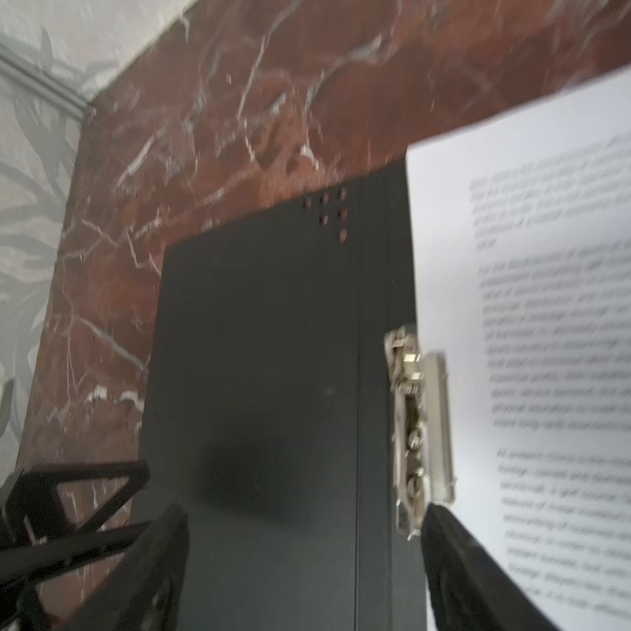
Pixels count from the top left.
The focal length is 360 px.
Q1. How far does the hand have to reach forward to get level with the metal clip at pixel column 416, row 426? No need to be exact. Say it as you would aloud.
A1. Eighty-one millimetres.

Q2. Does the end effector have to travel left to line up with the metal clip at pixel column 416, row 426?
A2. No.

